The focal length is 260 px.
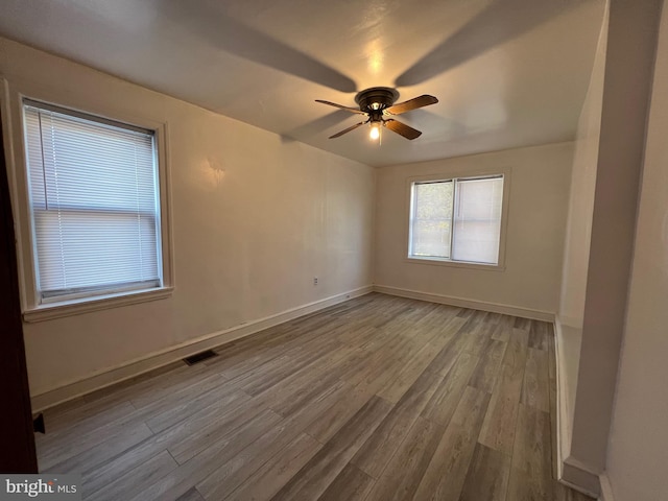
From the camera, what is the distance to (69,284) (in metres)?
2.00

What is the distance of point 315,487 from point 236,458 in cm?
49

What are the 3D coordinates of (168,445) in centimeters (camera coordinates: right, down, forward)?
(-100, 118, 157)

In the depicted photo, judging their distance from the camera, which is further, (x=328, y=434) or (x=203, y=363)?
(x=203, y=363)

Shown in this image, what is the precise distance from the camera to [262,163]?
3.19 metres

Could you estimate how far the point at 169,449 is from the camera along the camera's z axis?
1.54 m

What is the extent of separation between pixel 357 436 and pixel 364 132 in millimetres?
3081

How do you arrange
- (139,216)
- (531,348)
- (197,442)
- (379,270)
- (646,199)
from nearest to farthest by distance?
(646,199) → (197,442) → (139,216) → (531,348) → (379,270)

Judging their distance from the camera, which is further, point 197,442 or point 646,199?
point 197,442

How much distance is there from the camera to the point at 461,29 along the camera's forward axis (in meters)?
1.53

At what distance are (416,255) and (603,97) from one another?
12.5ft

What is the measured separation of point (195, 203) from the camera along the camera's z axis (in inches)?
103

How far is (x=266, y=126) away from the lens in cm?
308

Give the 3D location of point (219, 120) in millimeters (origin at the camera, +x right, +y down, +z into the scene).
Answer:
(-1203, -1368, 2738)

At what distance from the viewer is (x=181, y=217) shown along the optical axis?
8.31 ft

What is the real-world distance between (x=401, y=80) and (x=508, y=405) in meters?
2.64

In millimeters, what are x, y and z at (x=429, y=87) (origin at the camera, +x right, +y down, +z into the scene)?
(797, -1364, 2172)

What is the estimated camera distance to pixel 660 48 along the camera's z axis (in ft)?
3.37

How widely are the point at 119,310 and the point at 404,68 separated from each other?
299 cm

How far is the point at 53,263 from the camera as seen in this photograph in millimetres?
1925

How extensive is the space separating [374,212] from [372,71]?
3.37 m

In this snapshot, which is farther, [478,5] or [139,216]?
[139,216]

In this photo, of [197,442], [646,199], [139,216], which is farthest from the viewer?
[139,216]
